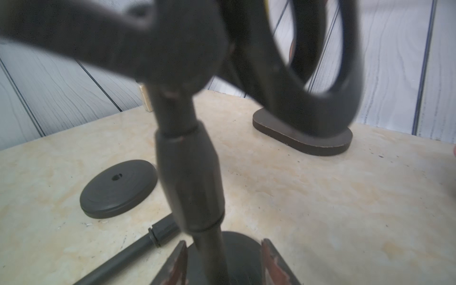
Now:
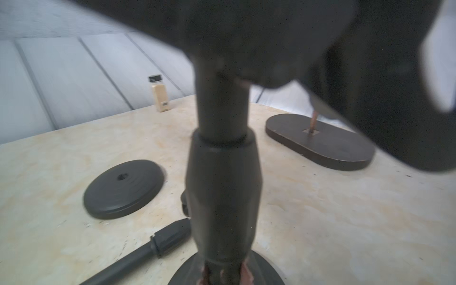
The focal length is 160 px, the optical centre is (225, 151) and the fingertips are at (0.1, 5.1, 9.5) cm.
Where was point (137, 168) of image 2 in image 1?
[131, 168]
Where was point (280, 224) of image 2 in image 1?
[267, 208]
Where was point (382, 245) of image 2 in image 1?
[355, 218]
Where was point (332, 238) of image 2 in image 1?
[312, 215]
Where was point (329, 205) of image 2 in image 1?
[310, 188]
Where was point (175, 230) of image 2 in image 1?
[171, 220]
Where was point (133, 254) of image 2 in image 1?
[133, 245]
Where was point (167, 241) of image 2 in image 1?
[164, 231]
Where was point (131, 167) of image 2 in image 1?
[124, 167]
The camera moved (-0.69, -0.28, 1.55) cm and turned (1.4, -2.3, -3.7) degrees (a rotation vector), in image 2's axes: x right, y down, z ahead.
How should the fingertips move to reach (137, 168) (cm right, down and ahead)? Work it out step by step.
Same point in image 1: (131, 168)
Lens distortion: small
Corrected for the turn = (131, 168) rotated by (-1.4, 2.3, 3.7) degrees = (138, 166)
Parallax in y = 166 - 168 = -2 px, too small to triangulate
Estimated depth ≈ 26.8 cm
Right of the camera ≈ -14.7 cm
Down from the camera ≈ 2.6 cm
Offset = (right, down, depth) - fingertips = (-14.7, 2.6, 26.8) - (0.1, 5.1, 9.5) = (-14.8, -2.5, 17.3) cm
Would the fingertips close on that exact spot? no
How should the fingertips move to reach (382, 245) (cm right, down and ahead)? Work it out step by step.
Same point in image 1: (355, 218)
Lens distortion: small
Corrected for the turn = (355, 218) rotated by (-1.4, 2.3, 3.7) degrees = (363, 234)
Parallax in x = 363 - 382 = -19 px
Pixels from centre = 363 - 225 = 138 px
Depth = (focal length × move right - pixels from centre × move ahead) / parallax = (160 × (-0.69) - 138 × 1.55) / (-19) = (-110.4 - 213.9) / (-19) = -324.3 / (-19) = 17.1 cm
Right of the camera ≈ 16.9 cm
Down from the camera ≈ 9.3 cm
Offset = (right, down, depth) - fingertips = (16.9, 9.3, 17.1) - (0.1, 5.1, 9.5) = (16.8, 4.2, 7.6) cm
Would the fingertips close on that exact spot? no
